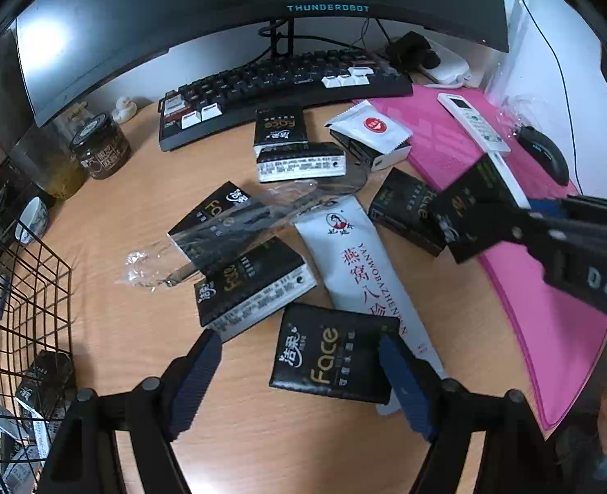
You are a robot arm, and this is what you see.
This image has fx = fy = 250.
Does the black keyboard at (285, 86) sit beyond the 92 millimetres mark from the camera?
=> Yep
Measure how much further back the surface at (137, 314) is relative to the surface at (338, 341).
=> 31 millimetres
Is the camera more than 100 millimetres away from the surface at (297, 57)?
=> Yep
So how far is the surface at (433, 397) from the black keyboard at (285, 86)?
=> 285 millimetres
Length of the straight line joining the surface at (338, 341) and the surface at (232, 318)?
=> 57 millimetres
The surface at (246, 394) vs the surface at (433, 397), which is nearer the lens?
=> The surface at (433, 397)
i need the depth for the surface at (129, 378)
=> 129 millimetres
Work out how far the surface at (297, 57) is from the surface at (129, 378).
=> 383 millimetres
